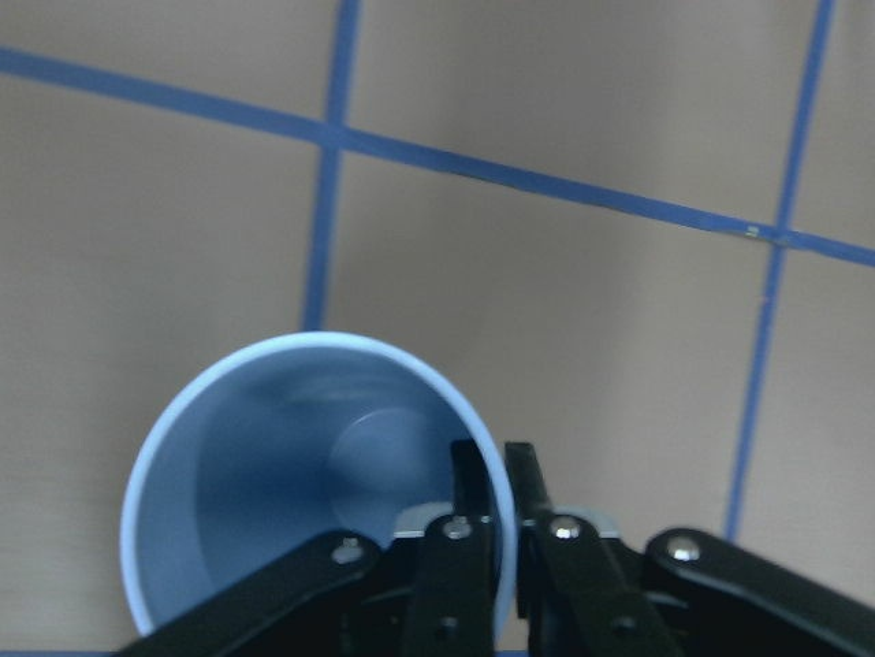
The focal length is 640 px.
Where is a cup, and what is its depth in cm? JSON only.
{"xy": [315, 431], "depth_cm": 19.9}
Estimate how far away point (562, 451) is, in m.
0.331
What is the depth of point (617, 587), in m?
0.090
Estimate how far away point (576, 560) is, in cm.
10.4
